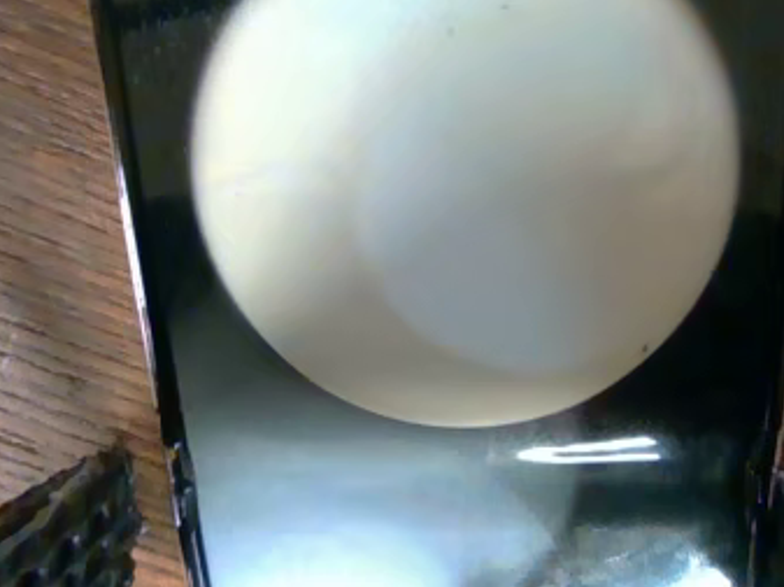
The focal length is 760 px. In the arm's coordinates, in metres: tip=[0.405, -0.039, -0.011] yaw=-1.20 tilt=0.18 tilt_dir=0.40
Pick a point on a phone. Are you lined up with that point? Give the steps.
Phone: at (543, 536)
Going straight down, the gripper lands at: (454, 485)
Gap right in the picture ≈ 0.012 m
Gap up in the picture ≈ -0.009 m
Picture right, in the arm's axes = (cos(yaw), sin(yaw)) = (cos(-1.20), sin(-1.20)) = (0.362, -0.932)
Picture up, in the arm's axes = (-sin(yaw), cos(yaw)) = (0.932, 0.362)
Move = gap right × picture right + gap up × picture up = 0.012 × (0.362, -0.932) + (-0.009) × (0.932, 0.362) = (-0.004, -0.014) m
Goal = tip + move = (0.405, -0.039) + (-0.004, -0.014) = (0.401, -0.053) m
Distance to move = √((-0.004)² + (-0.014)²) = 0.015 m
Lined up (within 0.02 m)? 0.015 < 0.02, so yes
